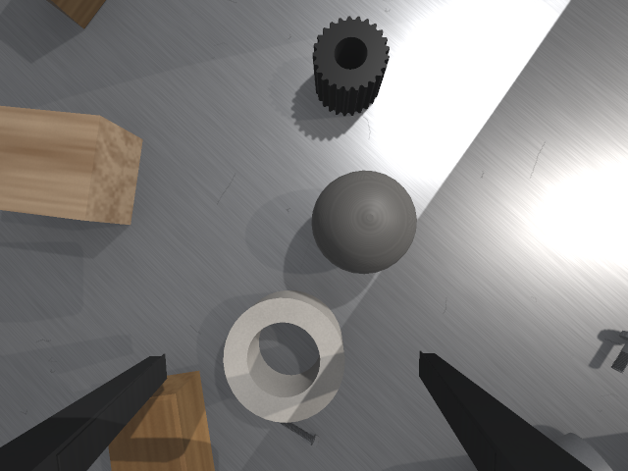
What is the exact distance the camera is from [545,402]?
12.2 centimetres

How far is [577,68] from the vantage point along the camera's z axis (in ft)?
0.414

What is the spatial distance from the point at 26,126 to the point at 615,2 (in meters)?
0.284

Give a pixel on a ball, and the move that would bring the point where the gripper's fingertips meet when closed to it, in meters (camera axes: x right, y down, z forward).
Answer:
(364, 222), offset (0.026, -0.054, -0.011)

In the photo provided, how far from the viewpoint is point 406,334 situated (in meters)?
0.127

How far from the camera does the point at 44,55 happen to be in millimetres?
144

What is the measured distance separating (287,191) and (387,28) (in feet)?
0.323

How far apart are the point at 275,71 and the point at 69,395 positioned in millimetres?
203

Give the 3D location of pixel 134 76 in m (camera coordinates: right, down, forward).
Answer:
(-0.098, -0.087, 0.140)

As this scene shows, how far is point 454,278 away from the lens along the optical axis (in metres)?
0.126

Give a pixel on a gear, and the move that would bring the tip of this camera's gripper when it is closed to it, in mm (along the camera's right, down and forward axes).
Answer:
(349, 55), offset (25, -135, 24)

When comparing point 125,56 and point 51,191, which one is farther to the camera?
point 125,56

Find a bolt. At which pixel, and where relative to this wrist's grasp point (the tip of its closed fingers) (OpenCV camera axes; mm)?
(303, 434), offset (3, 47, 27)

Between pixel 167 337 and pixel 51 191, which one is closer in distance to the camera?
pixel 51 191

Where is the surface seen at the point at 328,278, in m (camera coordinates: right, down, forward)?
(0.007, 0.022, 0.130)

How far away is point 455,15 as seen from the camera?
131 millimetres

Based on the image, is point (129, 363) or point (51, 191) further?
point (129, 363)

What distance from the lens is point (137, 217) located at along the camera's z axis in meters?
0.137

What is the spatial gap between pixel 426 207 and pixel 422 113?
48 mm

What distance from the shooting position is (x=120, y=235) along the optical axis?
0.452 ft

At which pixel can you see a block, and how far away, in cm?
(167, 431), 10.9 cm
